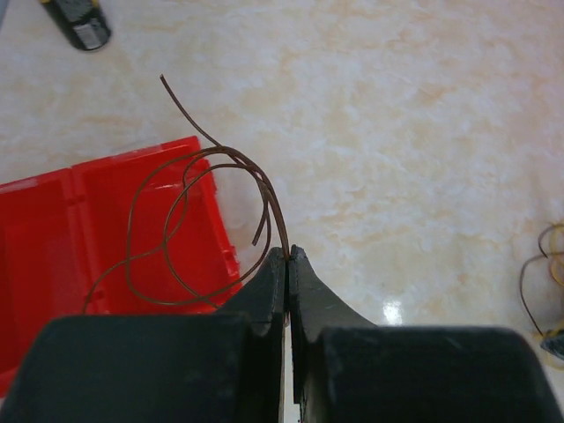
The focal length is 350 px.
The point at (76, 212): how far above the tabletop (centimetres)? 7.9 cm
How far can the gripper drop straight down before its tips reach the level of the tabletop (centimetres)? 23.7 cm
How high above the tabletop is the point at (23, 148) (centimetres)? 0.0 cm
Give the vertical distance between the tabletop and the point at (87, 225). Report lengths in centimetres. 8.0 cm
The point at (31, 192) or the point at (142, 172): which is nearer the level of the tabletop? the point at (142, 172)
